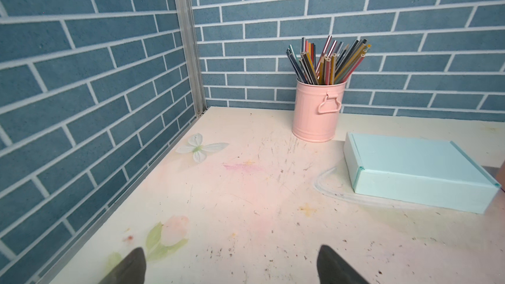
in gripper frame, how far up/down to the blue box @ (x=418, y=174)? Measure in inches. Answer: You'd move 2.8in down.
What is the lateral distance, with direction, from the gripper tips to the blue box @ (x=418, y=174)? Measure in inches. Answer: Just about 10.4in right.
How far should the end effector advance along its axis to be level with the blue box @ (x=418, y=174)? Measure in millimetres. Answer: Approximately 158mm.
